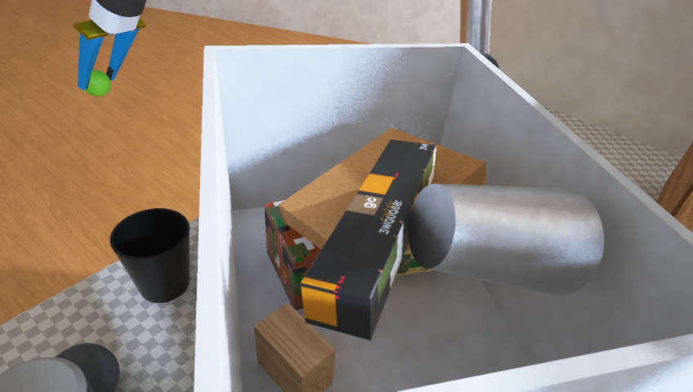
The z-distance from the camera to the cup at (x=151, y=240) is 0.482 m.
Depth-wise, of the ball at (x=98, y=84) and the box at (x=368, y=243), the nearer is the box.
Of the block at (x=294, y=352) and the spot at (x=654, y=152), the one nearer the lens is the block at (x=294, y=352).
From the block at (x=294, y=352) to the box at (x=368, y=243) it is 0.141 m.
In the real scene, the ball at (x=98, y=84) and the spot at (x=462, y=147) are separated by 0.486 m, point to point.
